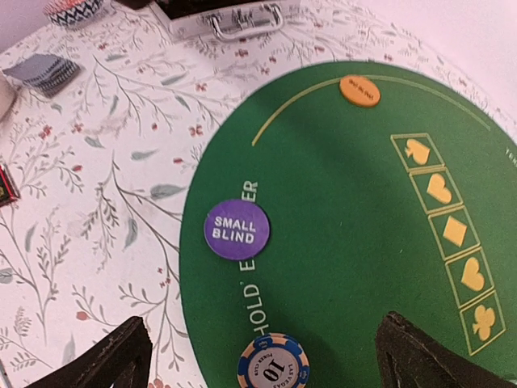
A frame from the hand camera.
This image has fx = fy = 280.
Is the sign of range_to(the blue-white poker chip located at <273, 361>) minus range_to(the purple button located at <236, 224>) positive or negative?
Negative.

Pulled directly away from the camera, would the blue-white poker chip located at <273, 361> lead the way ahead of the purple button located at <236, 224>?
No.

